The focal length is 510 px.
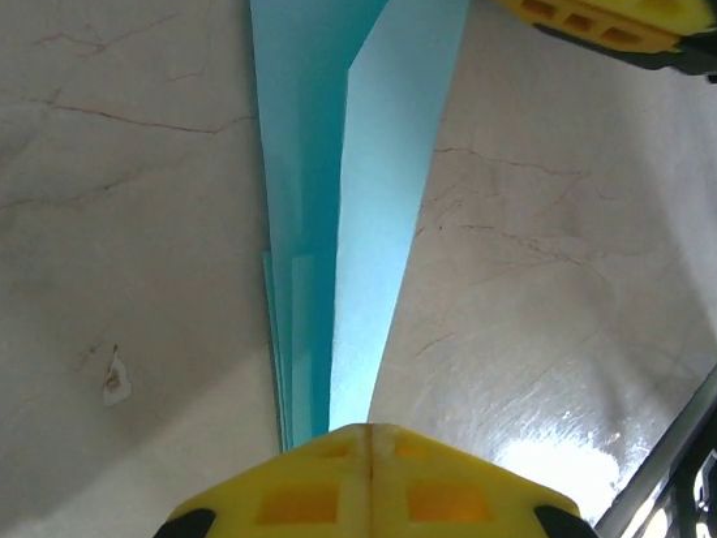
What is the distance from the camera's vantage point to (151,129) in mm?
102

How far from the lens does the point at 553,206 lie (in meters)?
0.197

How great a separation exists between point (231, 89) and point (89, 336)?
0.059 metres

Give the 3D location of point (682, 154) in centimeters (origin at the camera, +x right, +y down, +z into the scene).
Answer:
(17.9, -6.4, 27.7)

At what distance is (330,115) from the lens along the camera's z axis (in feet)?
0.420

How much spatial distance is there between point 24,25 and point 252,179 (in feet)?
0.162

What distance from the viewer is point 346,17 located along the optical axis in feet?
0.422

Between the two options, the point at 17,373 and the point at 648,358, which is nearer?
the point at 17,373

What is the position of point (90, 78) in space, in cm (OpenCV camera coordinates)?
(-5.0, -3.5, 9.4)

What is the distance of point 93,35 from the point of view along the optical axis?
0.094 meters

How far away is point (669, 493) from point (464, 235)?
24.9cm

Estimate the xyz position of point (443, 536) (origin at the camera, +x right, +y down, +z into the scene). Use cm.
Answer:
(1.0, 3.1, 5.9)

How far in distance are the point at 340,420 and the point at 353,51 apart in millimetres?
97

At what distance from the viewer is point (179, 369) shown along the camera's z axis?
110mm

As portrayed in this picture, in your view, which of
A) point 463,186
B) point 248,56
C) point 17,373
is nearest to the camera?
point 17,373

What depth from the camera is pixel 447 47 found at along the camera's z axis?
150 millimetres

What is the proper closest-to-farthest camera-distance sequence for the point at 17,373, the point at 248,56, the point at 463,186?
the point at 17,373 → the point at 248,56 → the point at 463,186

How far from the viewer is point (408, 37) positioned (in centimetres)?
13.9

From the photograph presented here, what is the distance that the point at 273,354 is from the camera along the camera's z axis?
124 millimetres

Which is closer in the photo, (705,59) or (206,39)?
(206,39)

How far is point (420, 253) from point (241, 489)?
0.096 m

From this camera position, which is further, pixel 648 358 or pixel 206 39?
pixel 648 358

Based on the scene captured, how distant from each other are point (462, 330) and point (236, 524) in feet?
0.386
